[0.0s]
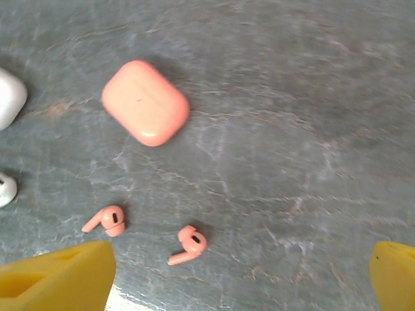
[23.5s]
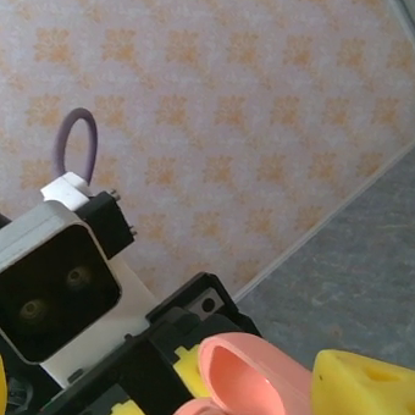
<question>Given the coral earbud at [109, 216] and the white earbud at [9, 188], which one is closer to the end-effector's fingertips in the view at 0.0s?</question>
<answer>The coral earbud.</answer>
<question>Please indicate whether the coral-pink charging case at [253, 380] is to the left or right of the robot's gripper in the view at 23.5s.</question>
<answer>Right.</answer>
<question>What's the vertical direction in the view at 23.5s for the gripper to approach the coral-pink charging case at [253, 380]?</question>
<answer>Down.</answer>
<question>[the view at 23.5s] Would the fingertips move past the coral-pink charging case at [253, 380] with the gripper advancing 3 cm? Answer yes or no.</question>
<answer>Yes.</answer>
